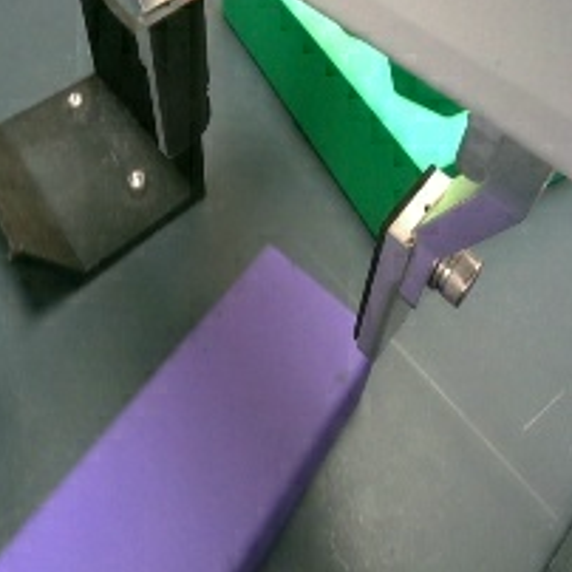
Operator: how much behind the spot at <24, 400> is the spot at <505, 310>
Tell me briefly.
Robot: Something like 4.7 centimeters.
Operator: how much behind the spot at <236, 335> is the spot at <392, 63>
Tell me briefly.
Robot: Something like 8.6 centimeters.
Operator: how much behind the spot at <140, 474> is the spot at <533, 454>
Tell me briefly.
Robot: Something like 5.4 centimeters.
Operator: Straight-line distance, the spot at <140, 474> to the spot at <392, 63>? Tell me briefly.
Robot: Approximately 21.3 centimeters.
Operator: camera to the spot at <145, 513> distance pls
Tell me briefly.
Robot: Close to 13.7 centimeters.
